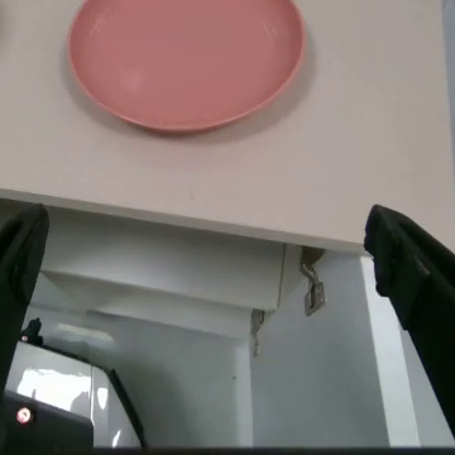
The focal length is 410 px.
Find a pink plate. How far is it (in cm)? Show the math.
Pixel: (185, 62)
Endpoints: (72, 65), (297, 65)
Size in the image = 297 − 72 = 225 px
Real size ≈ 15.8 cm
Depth = focal length × real size ÷ size in the image = 410 × 15.8 ÷ 225 = 28.8 cm
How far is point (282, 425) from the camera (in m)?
0.54
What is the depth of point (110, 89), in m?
0.30
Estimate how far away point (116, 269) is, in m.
0.62
